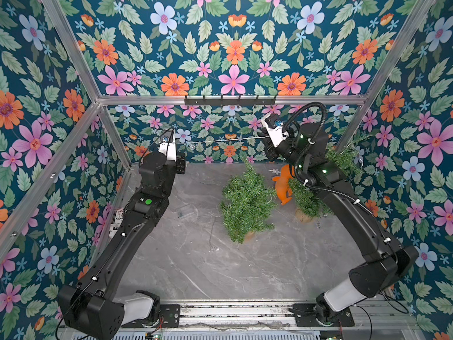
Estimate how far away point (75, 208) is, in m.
0.849
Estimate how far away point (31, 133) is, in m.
0.645
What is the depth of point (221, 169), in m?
1.234
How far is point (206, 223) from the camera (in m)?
0.992
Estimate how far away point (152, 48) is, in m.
0.797
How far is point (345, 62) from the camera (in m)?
0.840
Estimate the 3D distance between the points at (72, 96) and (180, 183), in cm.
58.7
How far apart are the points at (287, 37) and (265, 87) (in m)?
0.195
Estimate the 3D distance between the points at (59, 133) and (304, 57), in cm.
95.5
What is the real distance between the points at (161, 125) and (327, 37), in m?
0.782
